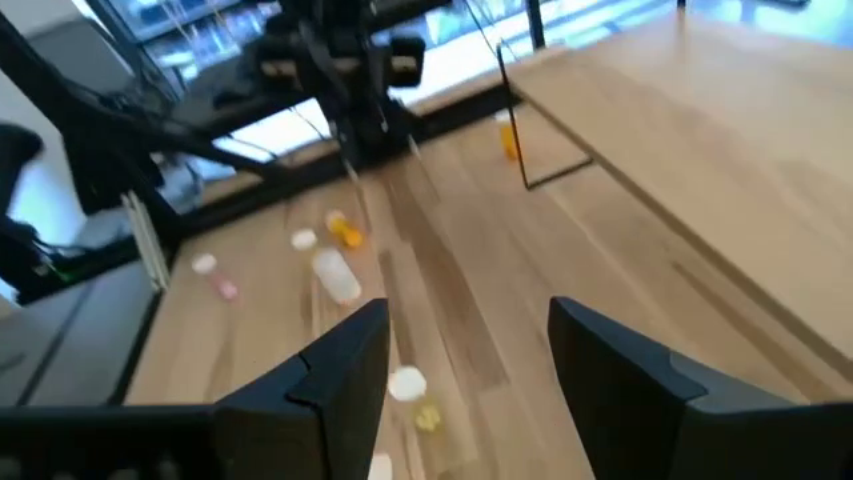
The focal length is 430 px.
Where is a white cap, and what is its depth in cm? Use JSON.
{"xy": [407, 382], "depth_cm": 39.1}
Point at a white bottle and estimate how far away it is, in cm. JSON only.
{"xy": [329, 267], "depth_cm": 45.4}
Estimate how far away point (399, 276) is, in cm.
49.9
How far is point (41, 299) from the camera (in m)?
0.71
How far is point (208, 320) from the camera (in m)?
0.54
